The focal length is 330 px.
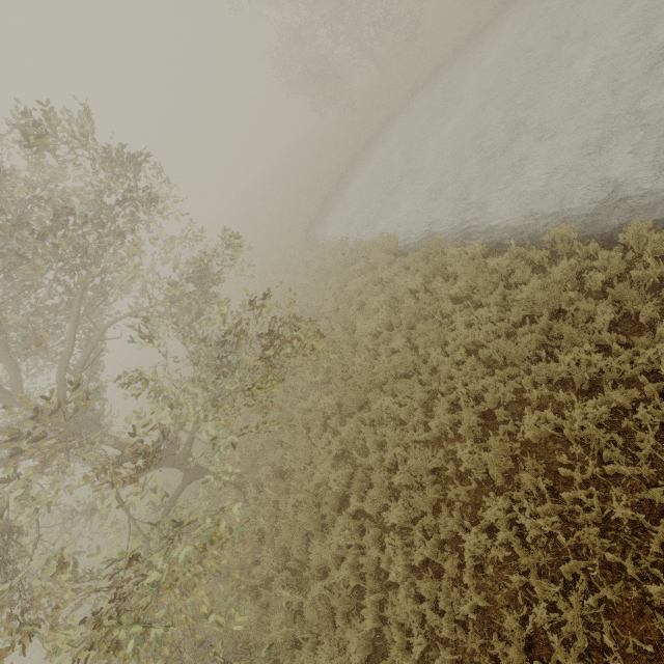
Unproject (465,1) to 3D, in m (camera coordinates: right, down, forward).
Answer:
(9.51, -23.56, 23.67)

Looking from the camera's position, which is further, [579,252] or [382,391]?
[382,391]

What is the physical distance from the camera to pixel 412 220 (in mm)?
13086

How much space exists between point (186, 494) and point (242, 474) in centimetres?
354

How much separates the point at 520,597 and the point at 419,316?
6069 millimetres

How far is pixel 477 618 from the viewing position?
5059 millimetres

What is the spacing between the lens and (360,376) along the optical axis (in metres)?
9.46

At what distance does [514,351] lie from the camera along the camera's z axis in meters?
6.49

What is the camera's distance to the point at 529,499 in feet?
17.5

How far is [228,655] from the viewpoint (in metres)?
7.00

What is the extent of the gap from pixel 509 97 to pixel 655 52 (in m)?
4.67

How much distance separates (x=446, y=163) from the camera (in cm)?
1386

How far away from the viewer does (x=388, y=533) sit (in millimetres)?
6691

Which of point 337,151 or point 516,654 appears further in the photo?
point 337,151

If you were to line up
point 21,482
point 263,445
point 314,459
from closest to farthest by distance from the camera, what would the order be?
1. point 21,482
2. point 314,459
3. point 263,445

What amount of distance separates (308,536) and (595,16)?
20209mm

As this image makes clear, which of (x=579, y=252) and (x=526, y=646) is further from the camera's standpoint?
(x=579, y=252)

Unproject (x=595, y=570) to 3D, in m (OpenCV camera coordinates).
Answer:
(3.58, 3.24, 4.52)

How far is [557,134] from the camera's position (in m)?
10.3

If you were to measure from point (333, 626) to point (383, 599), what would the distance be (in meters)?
1.20

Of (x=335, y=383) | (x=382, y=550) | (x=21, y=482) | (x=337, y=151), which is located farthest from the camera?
(x=337, y=151)

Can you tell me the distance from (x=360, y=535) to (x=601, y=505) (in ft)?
14.4

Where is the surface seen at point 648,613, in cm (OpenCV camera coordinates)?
(385, 342, 403)
